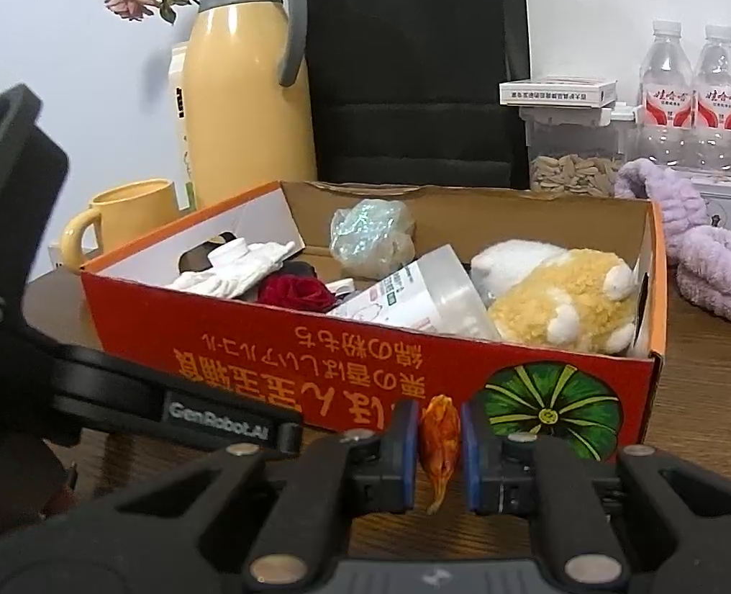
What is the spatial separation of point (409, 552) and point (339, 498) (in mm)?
134

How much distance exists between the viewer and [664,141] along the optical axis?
1.674 ft

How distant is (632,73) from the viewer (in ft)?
1.77

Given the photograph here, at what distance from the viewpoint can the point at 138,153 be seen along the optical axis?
0.98 m

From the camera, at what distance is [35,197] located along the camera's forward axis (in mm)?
129

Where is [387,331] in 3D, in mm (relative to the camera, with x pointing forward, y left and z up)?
(209, -8, -14)

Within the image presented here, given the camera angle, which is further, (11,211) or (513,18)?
(513,18)

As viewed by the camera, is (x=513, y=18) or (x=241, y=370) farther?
(x=513, y=18)

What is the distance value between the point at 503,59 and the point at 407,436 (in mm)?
493

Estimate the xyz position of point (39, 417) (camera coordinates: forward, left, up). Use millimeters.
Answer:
(141, 103, -37)

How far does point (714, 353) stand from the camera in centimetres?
28.4

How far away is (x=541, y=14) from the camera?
562mm

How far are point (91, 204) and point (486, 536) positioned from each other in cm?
49.3

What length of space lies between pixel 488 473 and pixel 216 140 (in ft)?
1.66

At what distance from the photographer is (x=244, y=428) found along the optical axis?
0.540 feet

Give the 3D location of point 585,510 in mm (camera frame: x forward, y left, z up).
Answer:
(67, -30, -31)

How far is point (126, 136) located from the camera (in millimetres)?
984

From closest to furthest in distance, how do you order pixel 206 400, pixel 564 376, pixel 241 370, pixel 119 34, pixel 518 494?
pixel 518 494 < pixel 206 400 < pixel 564 376 < pixel 241 370 < pixel 119 34

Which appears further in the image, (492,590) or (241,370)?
(241,370)

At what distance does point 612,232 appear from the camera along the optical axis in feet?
1.20

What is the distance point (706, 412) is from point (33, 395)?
29.5 centimetres

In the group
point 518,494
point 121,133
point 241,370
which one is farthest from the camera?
point 121,133

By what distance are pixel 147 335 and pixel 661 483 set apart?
0.944 ft
